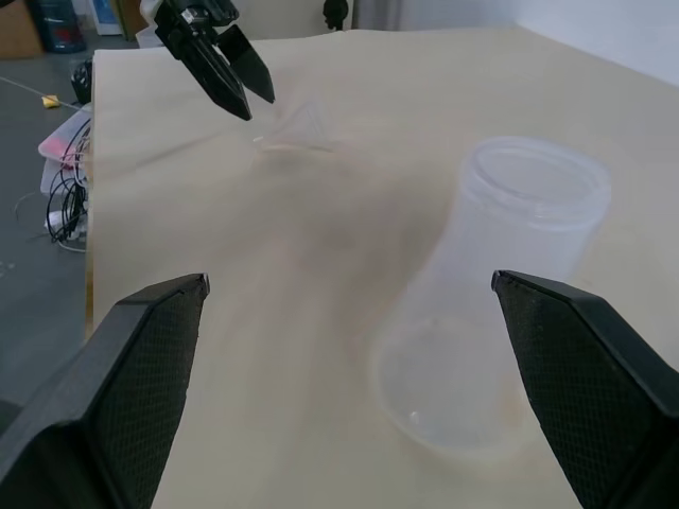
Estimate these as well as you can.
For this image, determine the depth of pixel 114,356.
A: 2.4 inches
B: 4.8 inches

A

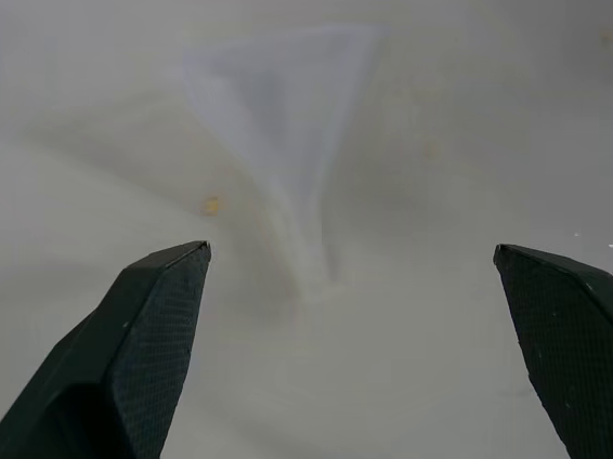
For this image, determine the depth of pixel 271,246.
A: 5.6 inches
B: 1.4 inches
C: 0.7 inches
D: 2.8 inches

A

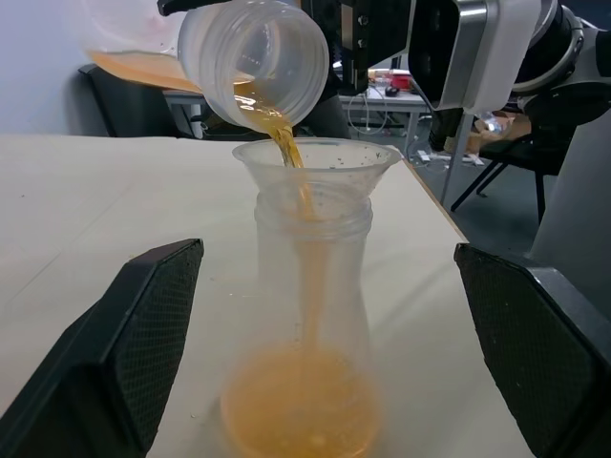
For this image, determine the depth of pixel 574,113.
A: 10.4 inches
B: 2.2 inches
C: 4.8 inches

A

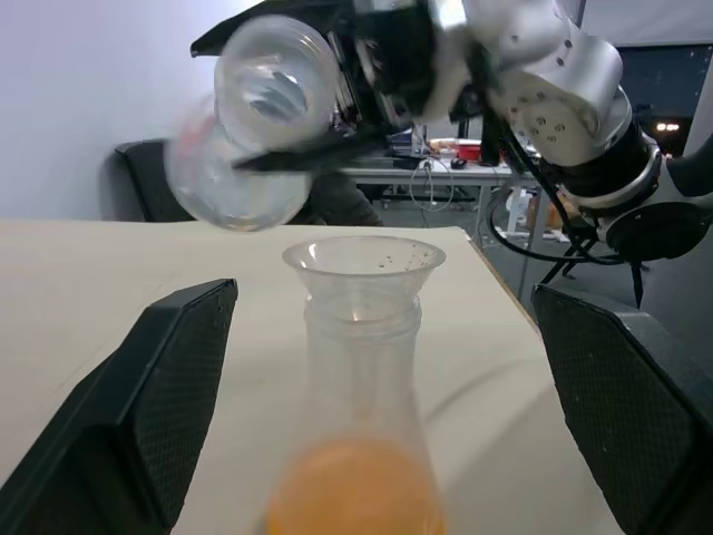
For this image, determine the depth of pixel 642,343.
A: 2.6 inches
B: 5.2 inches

A

